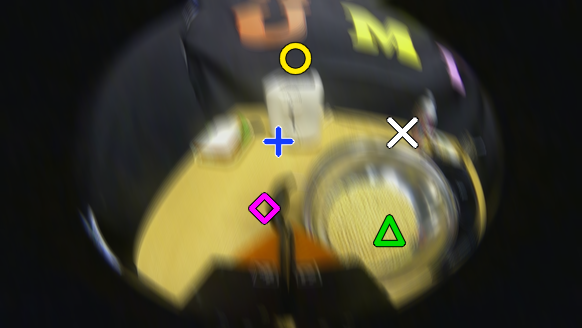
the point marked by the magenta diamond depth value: 8.8 inches
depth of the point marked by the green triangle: 6.8 inches
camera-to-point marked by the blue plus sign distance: 12.9 inches
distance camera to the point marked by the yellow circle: 15.6 inches
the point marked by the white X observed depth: 14.6 inches
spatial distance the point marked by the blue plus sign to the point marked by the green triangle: 11.9 inches
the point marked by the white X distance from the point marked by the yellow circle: 19.1 inches
